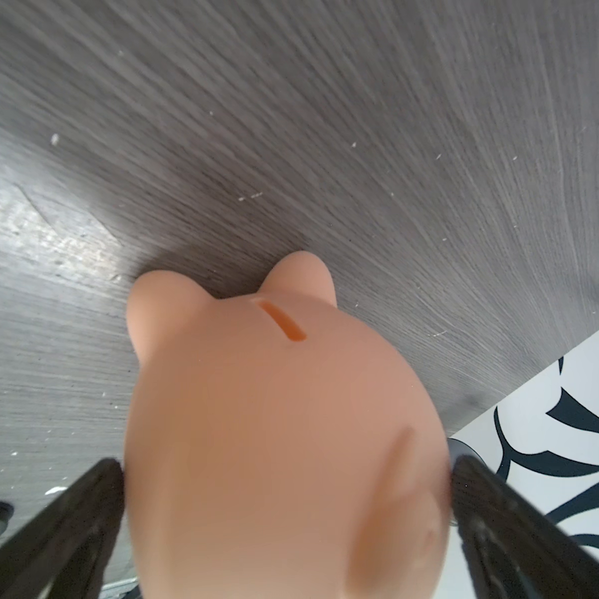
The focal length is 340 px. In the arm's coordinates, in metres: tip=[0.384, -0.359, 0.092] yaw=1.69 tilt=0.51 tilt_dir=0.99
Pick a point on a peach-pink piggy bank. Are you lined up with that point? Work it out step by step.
Peach-pink piggy bank: pixel (286, 451)
Where the gripper would land: (212, 294)
Offset right in the picture ≈ 0.001 m
Offset up in the picture ≈ 0.020 m (measured parallel to the ground, though from here the point appears below the landing spot)
Picture right, in the arm's axes = (cos(yaw), sin(yaw)) = (cos(1.69), sin(1.69)) = (-0.119, 0.993)
Picture up, in the arm's axes = (-sin(yaw), cos(yaw)) = (-0.993, -0.119)
Move = offset right × picture right + offset up × picture up = 0.001 × (-0.119, 0.993) + 0.020 × (-0.993, -0.119) = (-0.020, -0.001) m
Target = tip + move = (0.384, -0.359) + (-0.020, -0.001) = (0.364, -0.360) m
Distance to move = √((-0.020)² + (-0.001)²) = 0.02002 m
Lined up (within 0.02 m)? 0.02002 ≥ 0.02, so no
